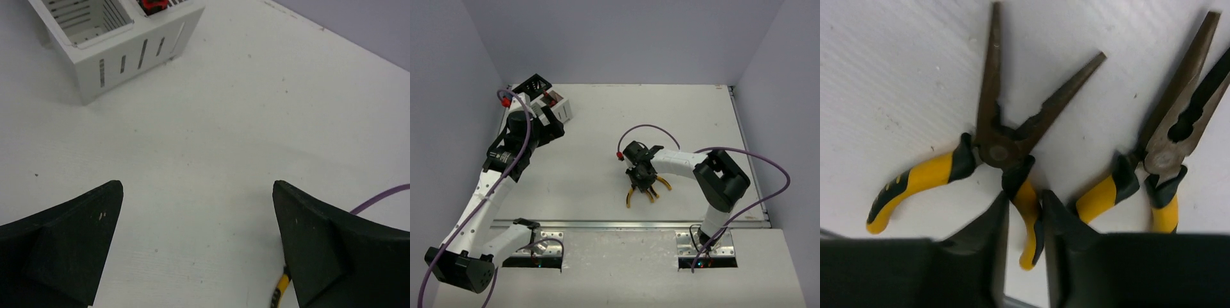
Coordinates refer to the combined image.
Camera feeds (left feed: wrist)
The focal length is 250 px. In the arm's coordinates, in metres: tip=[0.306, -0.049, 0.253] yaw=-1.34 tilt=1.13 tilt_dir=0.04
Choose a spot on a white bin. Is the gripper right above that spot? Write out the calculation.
White bin: at (121, 48)
Spot straight below the gripper: (140, 200)
Gap right in the picture ≈ -0.046 m
Gap up in the picture ≈ 0.173 m
Picture right, in the arm's axes = (cos(yaw), sin(yaw)) = (cos(-1.34), sin(-1.34)) = (0.229, -0.973)
Picture up, in the arm's axes = (-sin(yaw), cos(yaw)) = (0.973, 0.229)
Move = gap right · picture right + gap up · picture up = -0.046 · (0.229, -0.973) + 0.173 · (0.973, 0.229) = (0.158, 0.084) m
Goal = tip + move = (0.306, -0.049) + (0.158, 0.084) = (0.464, 0.035) m
Distance to move = √(0.158² + 0.084²) = 0.179 m
Lined up (within 0.02 m)? 0.179 ≥ 0.02, so no
